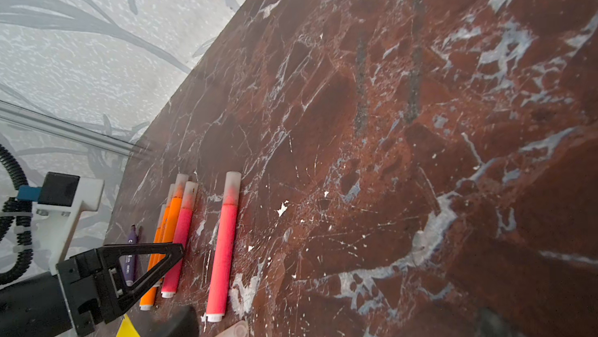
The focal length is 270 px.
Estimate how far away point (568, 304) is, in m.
0.102
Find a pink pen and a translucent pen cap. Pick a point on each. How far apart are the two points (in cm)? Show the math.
Pink pen: at (189, 193), depth ≈ 37.1 cm
Translucent pen cap: at (233, 176), depth ≈ 29.5 cm
Difference in the image plane ≈ 9.0 cm
Depth difference = 37.1 − 29.5 = 7.6 cm
Total distance = √(difference in the image plane² + depth difference²) = √(9.0² + 7.6²) = 11.8 cm
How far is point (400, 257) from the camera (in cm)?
15.2
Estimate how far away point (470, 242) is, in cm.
13.0
